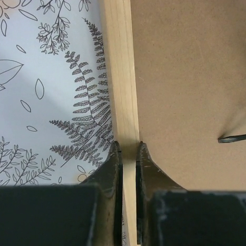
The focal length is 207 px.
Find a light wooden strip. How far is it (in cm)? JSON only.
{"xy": [119, 73], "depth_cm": 12.9}
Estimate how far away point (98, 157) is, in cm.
15.5
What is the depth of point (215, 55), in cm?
15.5
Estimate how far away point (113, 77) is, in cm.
12.9
